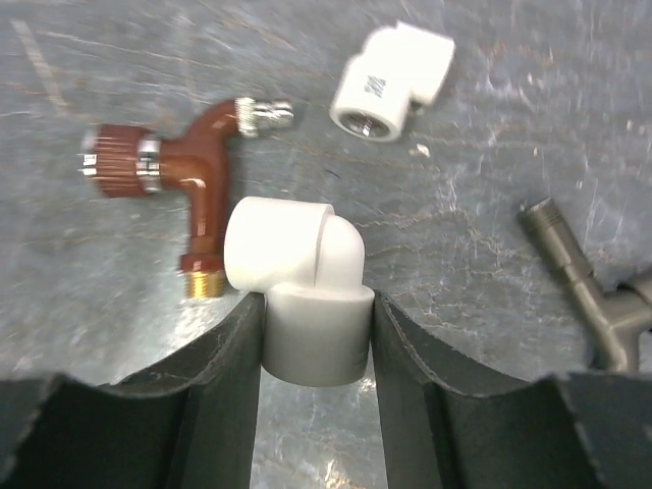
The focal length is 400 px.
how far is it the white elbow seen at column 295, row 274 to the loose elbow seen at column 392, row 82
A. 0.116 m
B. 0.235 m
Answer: A
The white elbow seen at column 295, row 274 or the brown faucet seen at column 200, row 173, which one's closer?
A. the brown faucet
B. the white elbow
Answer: B
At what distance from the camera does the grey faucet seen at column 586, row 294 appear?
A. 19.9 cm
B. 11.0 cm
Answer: A
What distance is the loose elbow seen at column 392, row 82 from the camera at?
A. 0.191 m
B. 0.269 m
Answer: A
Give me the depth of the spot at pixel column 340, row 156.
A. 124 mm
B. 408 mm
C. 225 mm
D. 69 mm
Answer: C
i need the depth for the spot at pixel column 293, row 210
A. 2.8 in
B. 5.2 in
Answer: B
